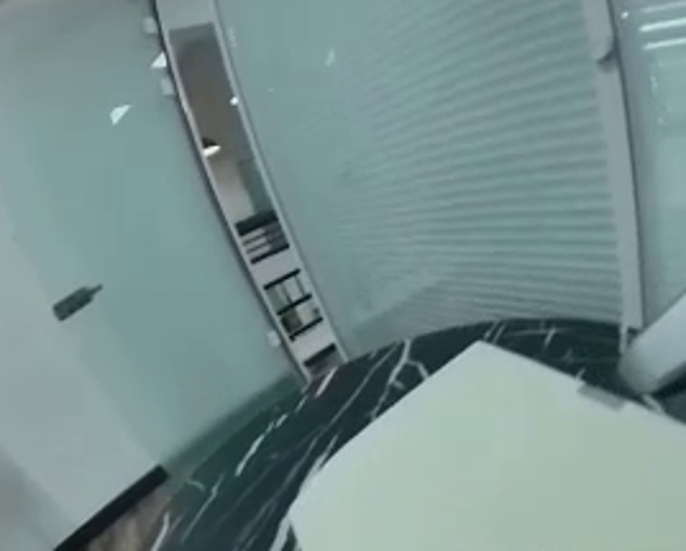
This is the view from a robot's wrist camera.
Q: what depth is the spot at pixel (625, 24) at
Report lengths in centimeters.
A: 35.1 centimeters
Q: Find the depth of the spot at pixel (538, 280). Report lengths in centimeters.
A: 61.0 centimeters
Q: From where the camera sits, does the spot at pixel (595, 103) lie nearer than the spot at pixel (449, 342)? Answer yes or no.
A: yes
